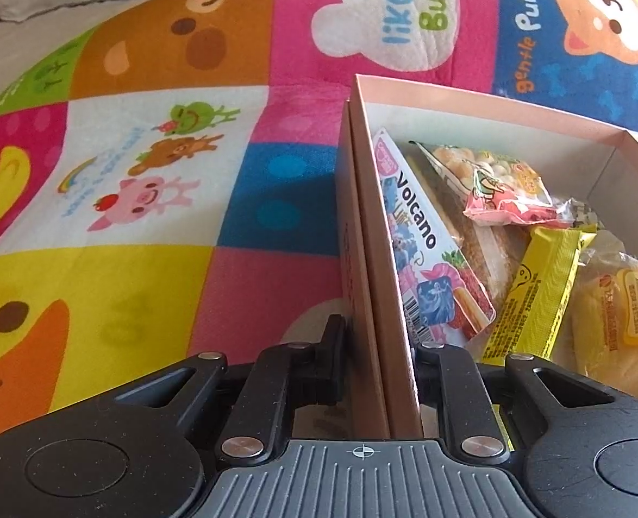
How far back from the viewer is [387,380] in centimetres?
9.8

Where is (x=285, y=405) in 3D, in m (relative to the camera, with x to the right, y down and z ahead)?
(-0.007, 0.028, 0.076)

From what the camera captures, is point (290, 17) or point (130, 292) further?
point (290, 17)

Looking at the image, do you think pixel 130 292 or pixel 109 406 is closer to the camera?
pixel 109 406

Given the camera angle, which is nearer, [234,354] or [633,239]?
[234,354]

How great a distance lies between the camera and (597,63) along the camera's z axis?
0.297 m

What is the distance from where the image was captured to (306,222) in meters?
0.209

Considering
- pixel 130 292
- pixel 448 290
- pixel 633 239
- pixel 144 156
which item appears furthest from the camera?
pixel 144 156

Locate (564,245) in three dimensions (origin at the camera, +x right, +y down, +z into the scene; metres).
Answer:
(0.110, -0.005, 0.160)

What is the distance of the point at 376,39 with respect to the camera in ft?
1.010

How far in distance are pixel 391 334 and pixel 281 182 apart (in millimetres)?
152

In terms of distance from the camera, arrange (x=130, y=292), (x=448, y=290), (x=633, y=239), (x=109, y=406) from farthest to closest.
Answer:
(x=633, y=239), (x=130, y=292), (x=448, y=290), (x=109, y=406)

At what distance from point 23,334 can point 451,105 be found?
10.13 inches

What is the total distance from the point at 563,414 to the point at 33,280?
0.241 meters

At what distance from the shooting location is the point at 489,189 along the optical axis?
7.06 inches

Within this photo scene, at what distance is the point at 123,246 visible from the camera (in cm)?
20.2

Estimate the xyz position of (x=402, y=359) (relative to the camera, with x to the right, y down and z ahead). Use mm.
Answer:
(19, 24, 92)

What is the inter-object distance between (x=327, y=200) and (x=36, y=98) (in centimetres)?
33.2

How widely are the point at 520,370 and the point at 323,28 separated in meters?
0.318

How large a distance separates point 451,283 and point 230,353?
0.092m

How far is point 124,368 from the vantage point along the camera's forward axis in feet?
0.495

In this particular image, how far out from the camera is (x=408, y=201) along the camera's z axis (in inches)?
7.08

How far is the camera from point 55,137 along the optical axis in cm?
31.6
